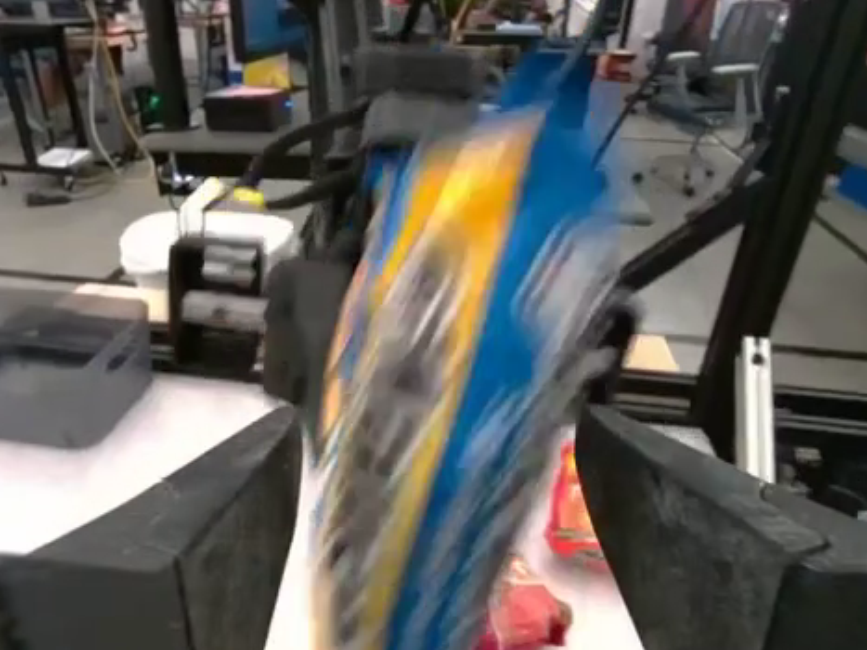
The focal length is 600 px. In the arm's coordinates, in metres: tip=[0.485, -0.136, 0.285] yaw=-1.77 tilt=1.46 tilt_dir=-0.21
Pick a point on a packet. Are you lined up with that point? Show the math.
Packet: at (437, 346)
Where the gripper would land, going straight down: (443, 436)
Offset right in the image ≈ -0.001 m
Offset up in the image ≈ 0.007 m
Image right, in the arm's axes = (cos(yaw), sin(yaw)) = (cos(-1.77), sin(-1.77)) = (-0.198, -0.980)
Image up, in the arm's axes = (-sin(yaw), cos(yaw)) = (0.980, -0.198)
Move = offset right × image right + offset up × image up = -0.001 × (-0.198, -0.980) + 0.007 × (0.980, -0.198) = (0.007, 0.000) m
New position = tip + move = (0.485, -0.136) + (0.007, 0.000) = (0.492, -0.136) m
Length of the move = √(0.007² + 0.000²) = 0.007 m
Lined up (within 0.02 m)? 0.007 < 0.02, so yes
